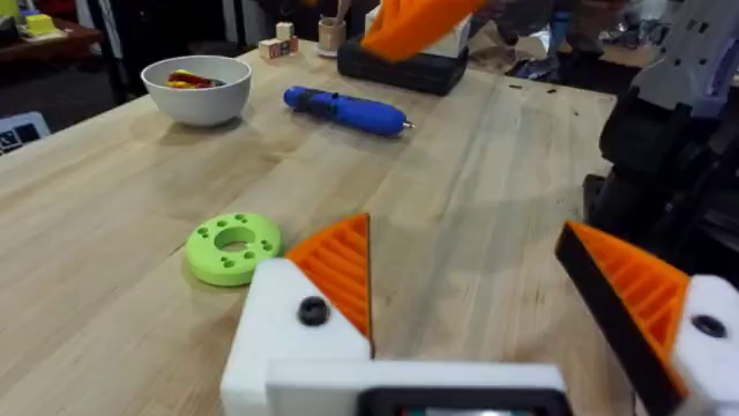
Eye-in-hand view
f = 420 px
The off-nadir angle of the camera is 54 deg.
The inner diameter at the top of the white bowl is 5.6 inches.
